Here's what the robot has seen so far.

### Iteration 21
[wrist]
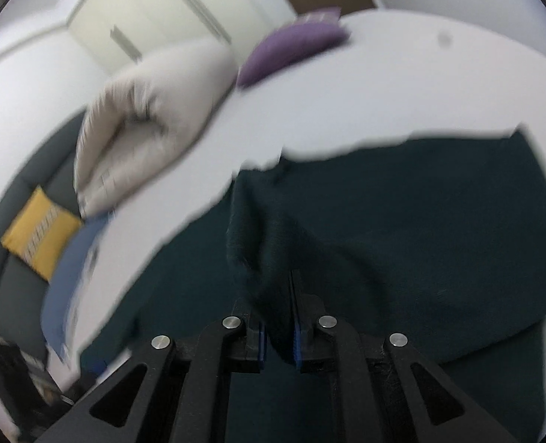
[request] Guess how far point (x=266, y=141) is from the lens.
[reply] 44.9 cm.
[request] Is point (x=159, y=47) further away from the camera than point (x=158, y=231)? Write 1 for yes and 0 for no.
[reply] 1
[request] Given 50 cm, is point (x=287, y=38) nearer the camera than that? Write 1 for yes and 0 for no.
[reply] 0
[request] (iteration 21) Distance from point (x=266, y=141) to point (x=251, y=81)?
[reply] 42.9 cm.
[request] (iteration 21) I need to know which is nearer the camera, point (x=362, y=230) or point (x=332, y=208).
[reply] Point (x=362, y=230).

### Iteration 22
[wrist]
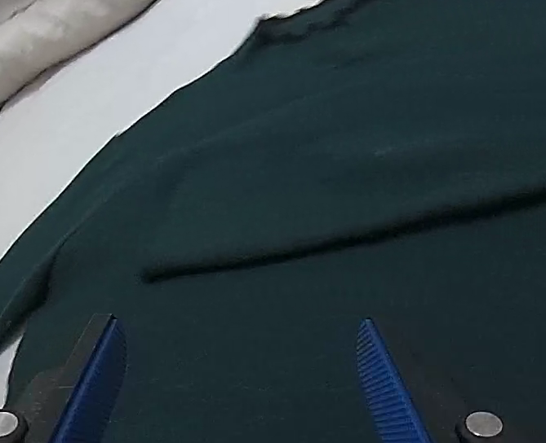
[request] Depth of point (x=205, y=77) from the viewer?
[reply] 46.3 cm.
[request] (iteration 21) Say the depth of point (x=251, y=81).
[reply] 71.0 cm.
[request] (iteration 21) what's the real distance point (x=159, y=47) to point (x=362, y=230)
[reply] 258.7 cm.
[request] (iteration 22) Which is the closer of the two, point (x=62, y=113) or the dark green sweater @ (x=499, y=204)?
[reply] The dark green sweater @ (x=499, y=204).
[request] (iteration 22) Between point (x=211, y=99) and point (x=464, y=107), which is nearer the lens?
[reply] Point (x=464, y=107).
